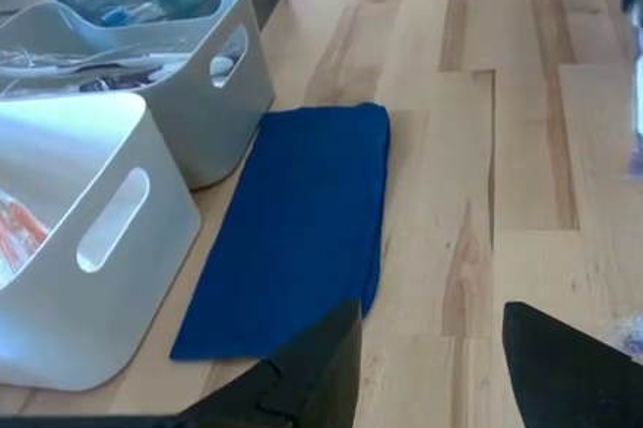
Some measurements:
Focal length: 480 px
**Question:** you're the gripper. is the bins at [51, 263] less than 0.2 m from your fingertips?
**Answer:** yes

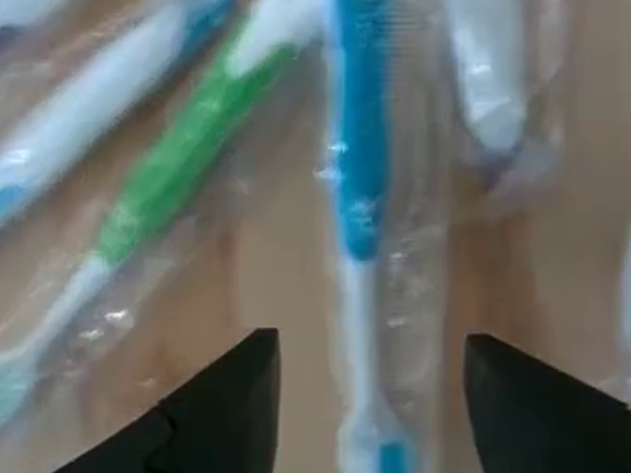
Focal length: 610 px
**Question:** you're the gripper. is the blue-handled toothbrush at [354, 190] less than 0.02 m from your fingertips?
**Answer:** no

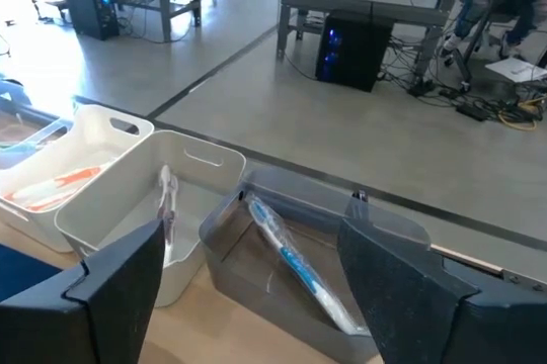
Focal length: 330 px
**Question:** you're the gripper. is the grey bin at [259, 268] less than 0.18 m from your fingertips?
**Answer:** no

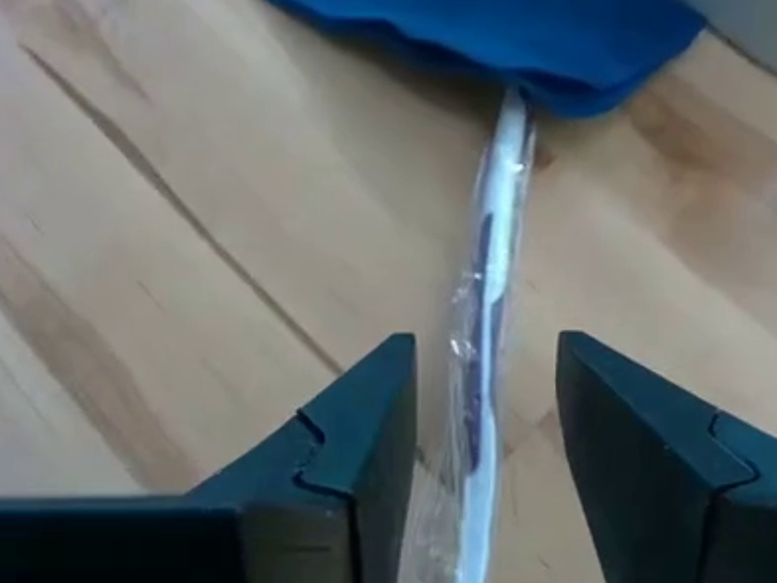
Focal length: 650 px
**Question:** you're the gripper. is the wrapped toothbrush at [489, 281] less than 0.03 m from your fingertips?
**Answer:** no

